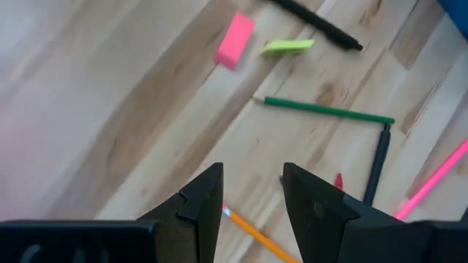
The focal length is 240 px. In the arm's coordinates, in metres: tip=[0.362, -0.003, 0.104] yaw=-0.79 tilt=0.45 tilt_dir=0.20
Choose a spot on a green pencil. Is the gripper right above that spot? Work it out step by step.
Green pencil: pixel (329, 112)
Where the gripper would land: (214, 156)
Error right in the image: about 0.124 m
Error up in the image: about 0.045 m
Image right, in the arm's axes = (cos(yaw), sin(yaw)) = (cos(-0.79), sin(-0.79)) = (0.704, -0.710)
Image up, in the arm's axes = (-sin(yaw), cos(yaw)) = (0.710, 0.704)
Move = error right * image right + error up * image up = 0.124 * (0.704, -0.710) + 0.045 * (0.710, 0.704) = (0.119, -0.056) m
Goal = tip + move = (0.362, -0.003) + (0.119, -0.056) = (0.481, -0.059) m
Distance to move = sqrt(0.119^2 + (-0.056)^2) = 0.132 m
Lined up (within 0.02 m)? 0.132 >= 0.02, so no
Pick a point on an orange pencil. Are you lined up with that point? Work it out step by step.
Orange pencil: pixel (257, 235)
Where the gripper would land: (214, 156)
Error right in the image: about 0.043 m
Error up in the image: about -0.079 m
Image right, in the arm's axes = (cos(yaw), sin(yaw)) = (cos(-0.79), sin(-0.79)) = (0.704, -0.710)
Image up, in the arm's axes = (-sin(yaw), cos(yaw)) = (0.710, 0.704)
Move = error right * image right + error up * image up = 0.043 * (0.704, -0.710) + (-0.079) * (0.710, 0.704) = (-0.026, -0.086) m
Goal = tip + move = (0.362, -0.003) + (-0.026, -0.086) = (0.336, -0.089) m
Distance to move = sqrt((-0.026)^2 + (-0.086)^2) = 0.090 m
Lined up (within 0.02 m)? 0.090 >= 0.02, so no
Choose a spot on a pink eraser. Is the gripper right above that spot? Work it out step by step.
Pink eraser: pixel (234, 39)
Where the gripper would land: (214, 156)
Error right in the image: about 0.017 m
Error up in the image: about 0.111 m
Image right, in the arm's axes = (cos(yaw), sin(yaw)) = (cos(-0.79), sin(-0.79)) = (0.704, -0.710)
Image up, in the arm's axes = (-sin(yaw), cos(yaw)) = (0.710, 0.704)
Move = error right * image right + error up * image up = 0.017 * (0.704, -0.710) + 0.111 * (0.710, 0.704) = (0.091, 0.066) m
Goal = tip + move = (0.362, -0.003) + (0.091, 0.066) = (0.453, 0.063) m
Distance to move = sqrt(0.091^2 + 0.066^2) = 0.112 m
Lined up (within 0.02 m)? 0.112 >= 0.02, so no
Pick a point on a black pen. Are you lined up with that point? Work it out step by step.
Black pen: pixel (316, 23)
Where the gripper would land: (214, 156)
Error right in the image: about 0.105 m
Error up in the image: about 0.138 m
Image right, in the arm's axes = (cos(yaw), sin(yaw)) = (cos(-0.79), sin(-0.79)) = (0.704, -0.710)
Image up, in the arm's axes = (-sin(yaw), cos(yaw)) = (0.710, 0.704)
Move = error right * image right + error up * image up = 0.105 * (0.704, -0.710) + 0.138 * (0.710, 0.704) = (0.172, 0.023) m
Goal = tip + move = (0.362, -0.003) + (0.172, 0.023) = (0.534, 0.020) m
Distance to move = sqrt(0.172^2 + 0.023^2) = 0.174 m
Lined up (within 0.02 m)? 0.174 >= 0.02, so no
